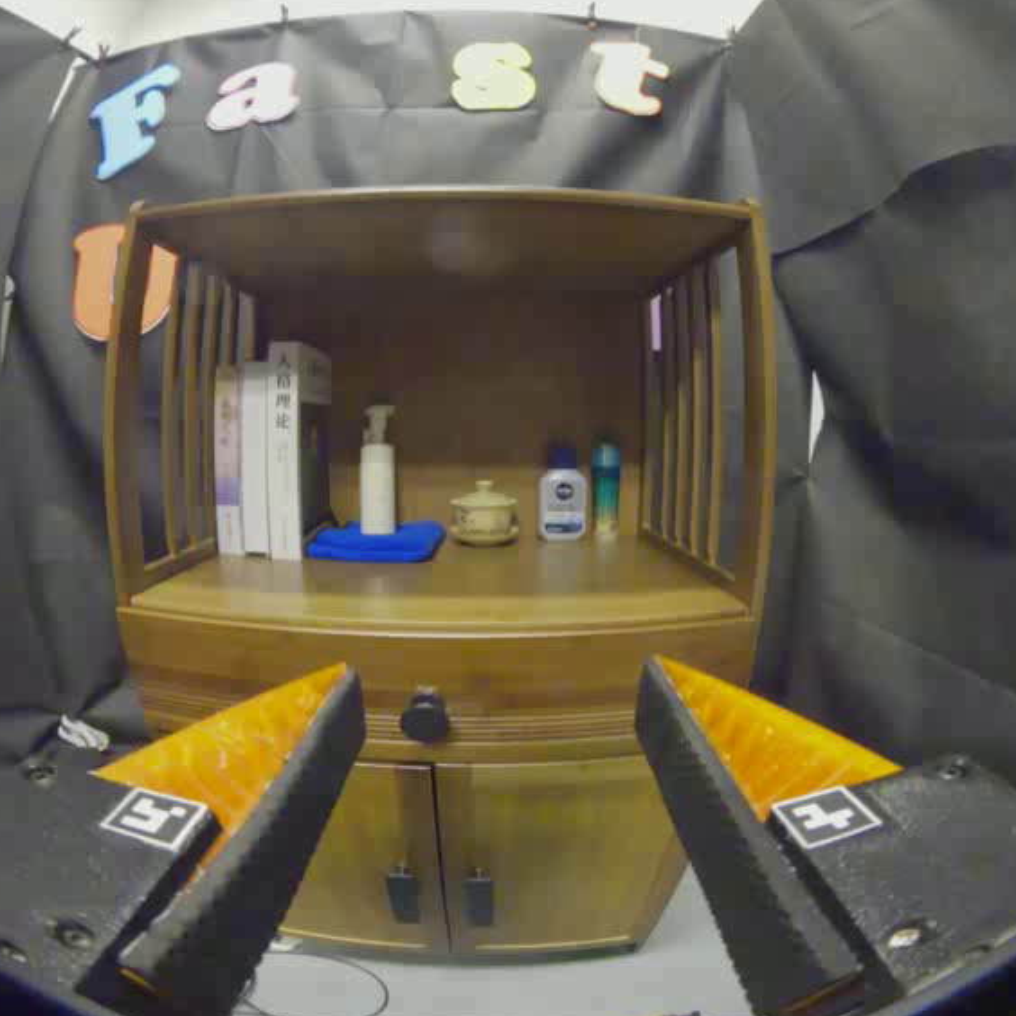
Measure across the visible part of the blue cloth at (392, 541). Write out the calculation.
Real span ~ 15.3 cm
Opposite edges: (310, 541), (444, 541)
Apparent span = 444 - 310 = 134 px
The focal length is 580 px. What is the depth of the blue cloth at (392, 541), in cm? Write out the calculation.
Distance = focal length * real span / apparent span = 580 * 15.3 / 134 = 66.2 cm
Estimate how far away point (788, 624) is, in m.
1.024
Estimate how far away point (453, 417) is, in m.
0.761
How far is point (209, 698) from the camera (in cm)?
40.4
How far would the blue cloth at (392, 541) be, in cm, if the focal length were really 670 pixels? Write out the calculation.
Distance = focal length * real span / apparent span = 670 * 15.3 / 134 = 76.5 cm
